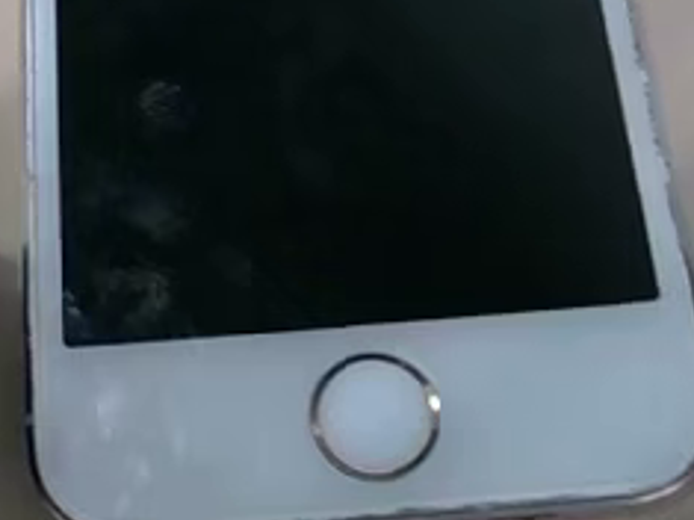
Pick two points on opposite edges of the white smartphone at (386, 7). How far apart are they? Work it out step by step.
True size ≈ 5.4 cm
Edge pixels: (28, 15), (624, 2)
Size in pixels = √((624 − 28)² + (15 − 2)²) = 596 px
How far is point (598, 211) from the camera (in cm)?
9.8
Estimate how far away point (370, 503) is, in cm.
9.1
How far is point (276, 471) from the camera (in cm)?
9.2
